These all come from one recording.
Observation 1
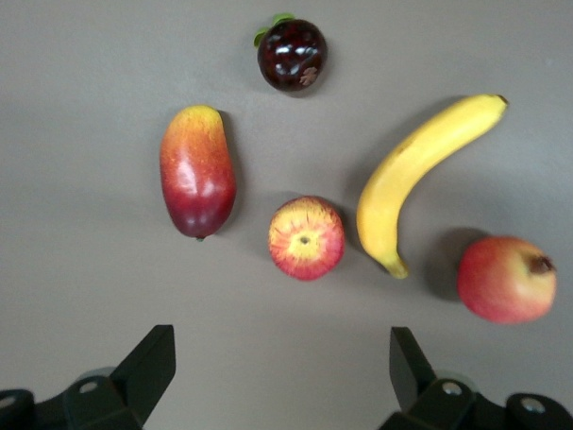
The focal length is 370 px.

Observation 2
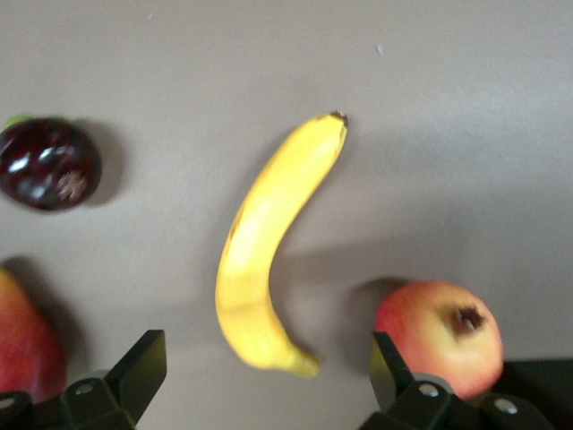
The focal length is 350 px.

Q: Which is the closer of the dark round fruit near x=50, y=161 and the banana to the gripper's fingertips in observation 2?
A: banana
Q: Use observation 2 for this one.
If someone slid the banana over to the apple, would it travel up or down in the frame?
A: down
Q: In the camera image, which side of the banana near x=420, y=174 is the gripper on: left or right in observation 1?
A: left
